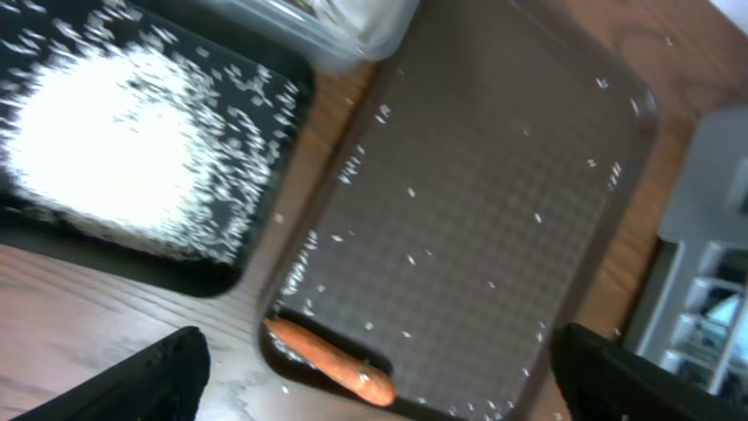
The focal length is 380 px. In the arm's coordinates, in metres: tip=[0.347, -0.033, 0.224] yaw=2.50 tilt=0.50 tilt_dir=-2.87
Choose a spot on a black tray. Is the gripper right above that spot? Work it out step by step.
Black tray: at (505, 126)
Spot straight below the gripper: (286, 232)
Offset right in the image: about 0.207 m
Offset up in the image: about 0.097 m
Image right, in the arm's axes = (cos(yaw), sin(yaw)) = (cos(2.50), sin(2.50)) = (-0.801, 0.598)
Image up, in the arm's axes = (-sin(yaw), cos(yaw)) = (-0.598, -0.801)
Move = offset right * image right + offset up * image up = 0.207 * (-0.801, 0.598) + 0.097 * (-0.598, -0.801) = (-0.224, 0.046) m
New position = tip + move = (0.347, -0.033) + (-0.224, 0.046) = (0.123, 0.013) m
Distance to move = sqrt((-0.224)^2 + 0.046^2) = 0.229 m
Lined up (within 0.02 m)? 0.229 >= 0.02, so no
